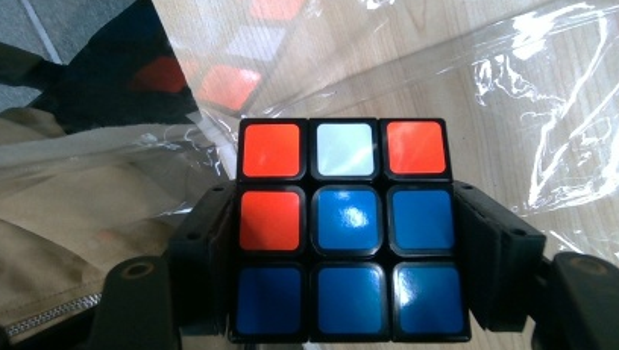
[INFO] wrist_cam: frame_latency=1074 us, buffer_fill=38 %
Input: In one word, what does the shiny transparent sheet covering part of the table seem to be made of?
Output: Plastic
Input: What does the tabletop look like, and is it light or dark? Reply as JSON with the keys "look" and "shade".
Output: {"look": "wood grain", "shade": "light"}
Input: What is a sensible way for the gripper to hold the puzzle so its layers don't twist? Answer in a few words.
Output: Squeeze opposite sides gently and evenly
Input: In this picture, how far from the camera is the point at x=302, y=297, in centimeters?
Output: Approx. 8 centimetres.
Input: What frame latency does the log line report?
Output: The log line reports a frame latency of 1074 us.
Input: Is the separation between the cube at x=346, y=226 and the camera under 13 centimetres? Write 1 for yes and 0 for no.
Output: 1
